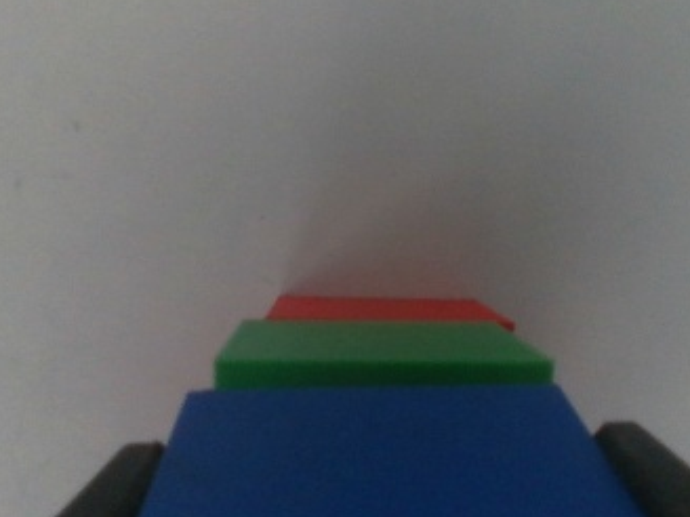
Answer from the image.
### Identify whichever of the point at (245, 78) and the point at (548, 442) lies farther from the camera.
The point at (245, 78).

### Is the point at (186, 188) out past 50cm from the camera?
Nope.

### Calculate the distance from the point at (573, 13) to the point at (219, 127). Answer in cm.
9.1cm.

